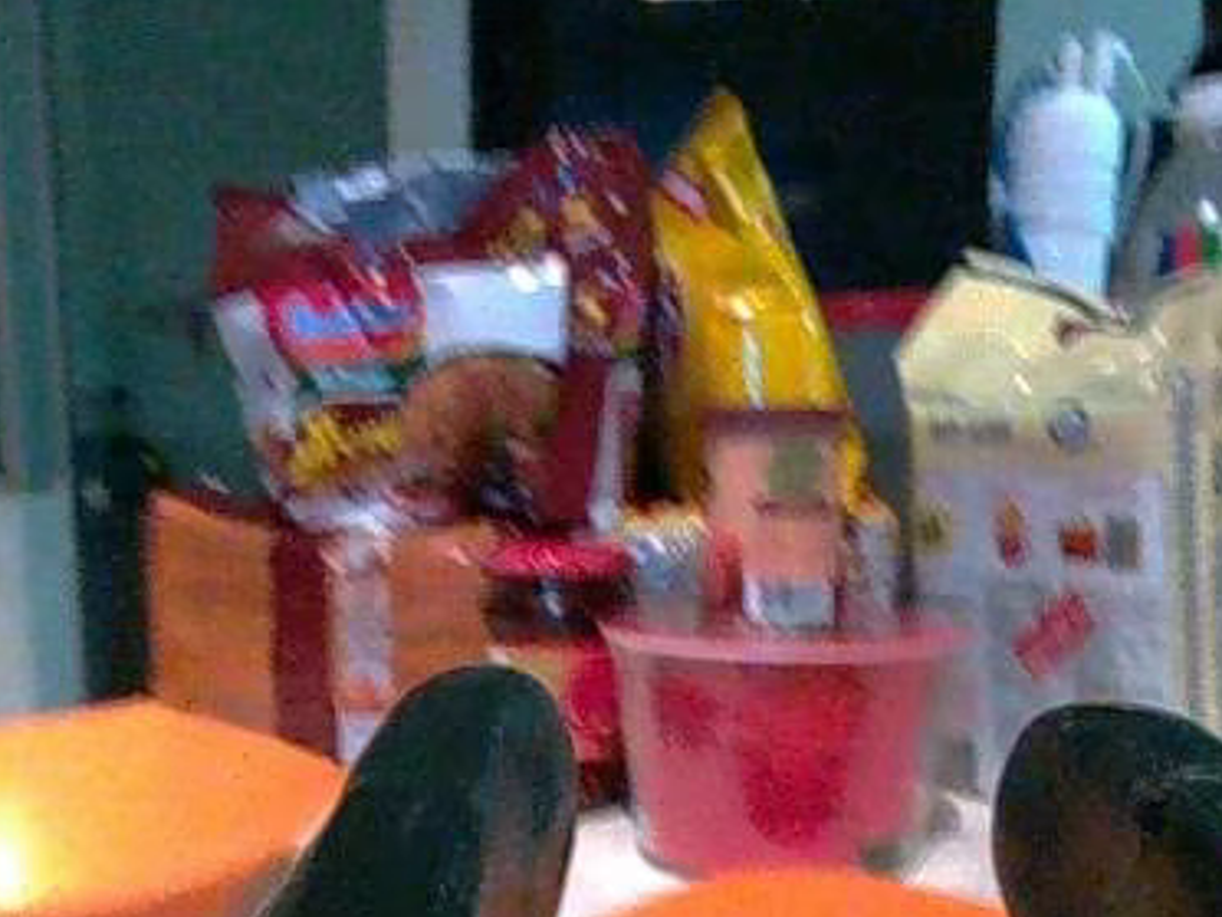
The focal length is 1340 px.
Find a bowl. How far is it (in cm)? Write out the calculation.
Location: (773, 747)
Endpoints: (629, 746), (924, 746)
Size in pixels = 924 − 629 = 295 px
True size ≈ 10.1 cm
Depth = focal length × true size / size in pixels = 1340 × 10.1 / 295 = 45.9 cm
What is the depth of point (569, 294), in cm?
54.6
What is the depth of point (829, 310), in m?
0.612
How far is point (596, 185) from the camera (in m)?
0.561
